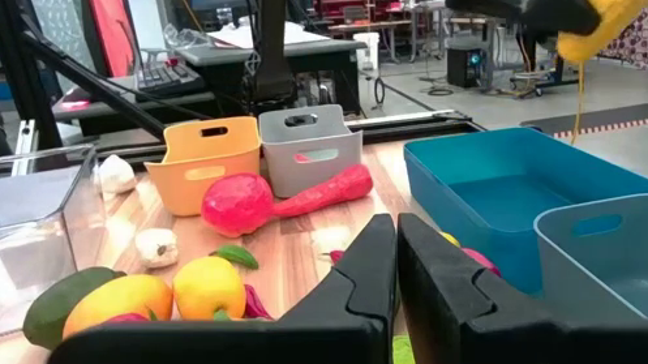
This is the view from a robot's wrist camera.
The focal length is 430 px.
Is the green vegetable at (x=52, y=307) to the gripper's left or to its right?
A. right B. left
B. left
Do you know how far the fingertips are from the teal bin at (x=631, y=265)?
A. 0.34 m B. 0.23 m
A. 0.34 m
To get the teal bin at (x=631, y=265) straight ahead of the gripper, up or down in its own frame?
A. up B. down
B. down
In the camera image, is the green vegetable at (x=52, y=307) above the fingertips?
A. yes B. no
B. no
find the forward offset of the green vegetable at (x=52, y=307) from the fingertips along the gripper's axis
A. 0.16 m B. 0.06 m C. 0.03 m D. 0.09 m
A. 0.16 m
